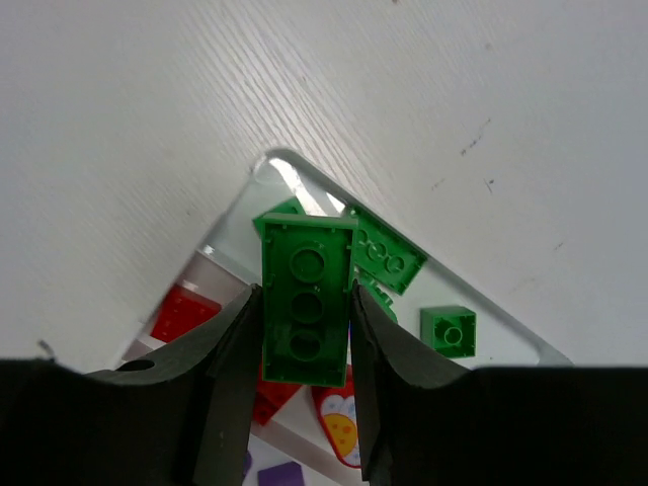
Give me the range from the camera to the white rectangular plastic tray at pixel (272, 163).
About 262 mm from the camera.
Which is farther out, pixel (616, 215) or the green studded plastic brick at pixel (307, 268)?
Pixel (616, 215) is the farther one.
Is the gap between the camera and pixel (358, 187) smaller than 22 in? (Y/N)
Y.
